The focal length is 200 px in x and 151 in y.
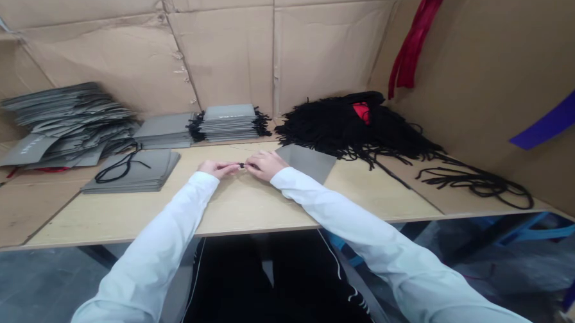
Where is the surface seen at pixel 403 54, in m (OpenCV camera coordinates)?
(0.280, -0.356, 0.549)

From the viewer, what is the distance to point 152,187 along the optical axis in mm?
398

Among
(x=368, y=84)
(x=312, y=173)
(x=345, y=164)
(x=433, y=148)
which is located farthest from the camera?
(x=368, y=84)

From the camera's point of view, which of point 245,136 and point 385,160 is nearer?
point 385,160

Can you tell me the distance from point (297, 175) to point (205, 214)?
7.62 inches

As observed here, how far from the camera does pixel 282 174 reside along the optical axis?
0.39m

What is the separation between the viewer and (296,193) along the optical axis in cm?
37.7

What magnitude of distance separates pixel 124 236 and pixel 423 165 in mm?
624

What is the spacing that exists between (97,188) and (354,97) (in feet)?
2.50

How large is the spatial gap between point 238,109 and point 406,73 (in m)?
0.50

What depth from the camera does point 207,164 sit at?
0.38 m

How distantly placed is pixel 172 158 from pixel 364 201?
1.515ft

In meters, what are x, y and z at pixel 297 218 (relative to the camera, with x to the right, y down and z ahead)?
(0.013, 0.127, 0.369)

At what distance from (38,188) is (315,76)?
0.88 metres

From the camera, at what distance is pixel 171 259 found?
0.28 meters

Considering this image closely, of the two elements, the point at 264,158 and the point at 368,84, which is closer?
the point at 264,158

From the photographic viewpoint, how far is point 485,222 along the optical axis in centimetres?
119.9

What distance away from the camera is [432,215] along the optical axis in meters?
0.40

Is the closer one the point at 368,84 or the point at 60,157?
the point at 60,157

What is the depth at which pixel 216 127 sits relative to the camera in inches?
23.26

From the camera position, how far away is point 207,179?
1.208 ft

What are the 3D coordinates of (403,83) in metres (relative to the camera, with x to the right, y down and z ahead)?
(0.300, -0.276, 0.595)

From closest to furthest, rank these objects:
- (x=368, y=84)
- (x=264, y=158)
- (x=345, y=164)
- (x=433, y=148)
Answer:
(x=264, y=158)
(x=345, y=164)
(x=433, y=148)
(x=368, y=84)
